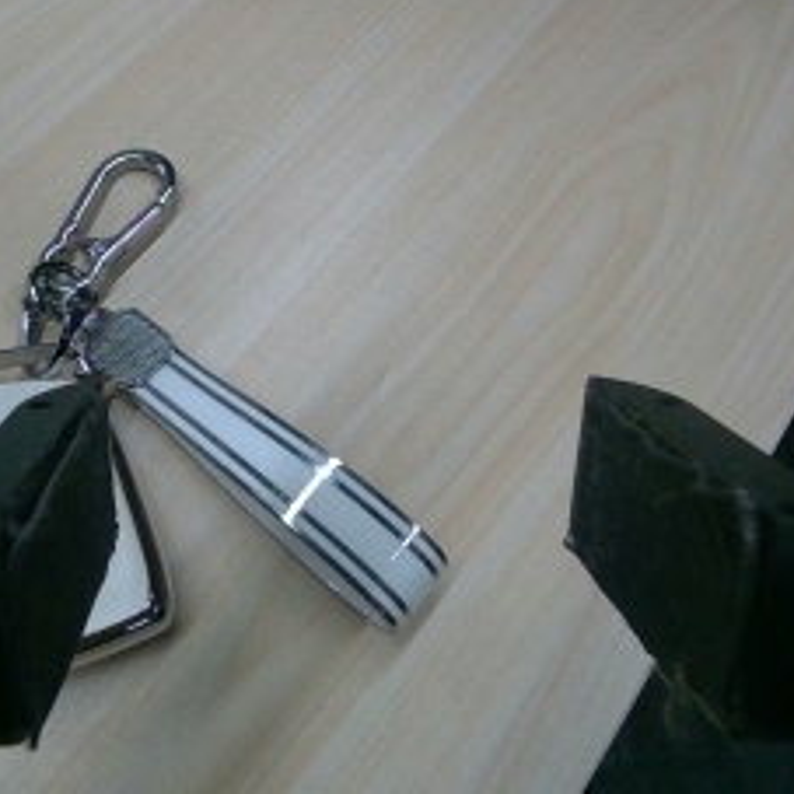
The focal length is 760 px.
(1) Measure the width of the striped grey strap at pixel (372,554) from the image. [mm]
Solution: 17 millimetres.
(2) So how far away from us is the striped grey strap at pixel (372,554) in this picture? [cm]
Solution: 14 centimetres.
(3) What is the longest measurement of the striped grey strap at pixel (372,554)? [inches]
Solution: 4 inches.
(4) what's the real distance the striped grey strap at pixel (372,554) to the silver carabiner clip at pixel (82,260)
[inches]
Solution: 4 inches.
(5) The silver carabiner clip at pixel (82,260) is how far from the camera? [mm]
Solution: 185 millimetres.
